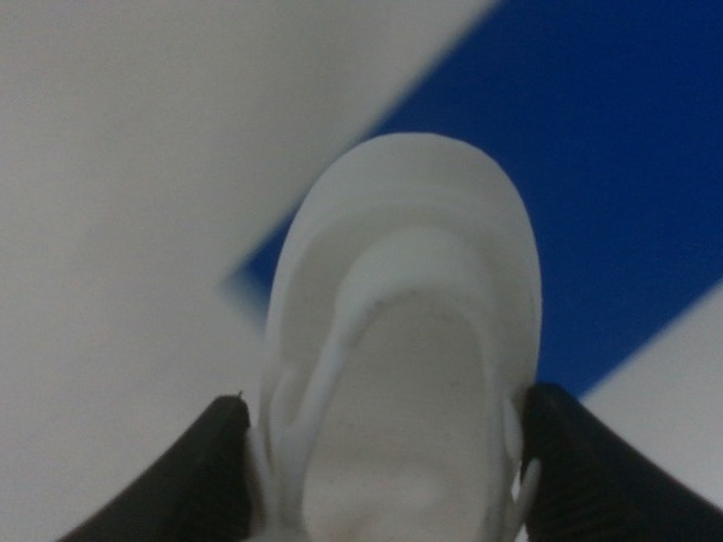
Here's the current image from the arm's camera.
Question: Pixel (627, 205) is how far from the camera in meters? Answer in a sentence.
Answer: Relative to the camera, pixel (627, 205) sits at a depth of 0.186 metres.

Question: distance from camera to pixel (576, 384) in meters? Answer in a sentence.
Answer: The z-distance from the camera to pixel (576, 384) is 0.201 metres.

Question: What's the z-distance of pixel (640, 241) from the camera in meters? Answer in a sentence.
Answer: The camera sees pixel (640, 241) at a depth of 0.188 metres.

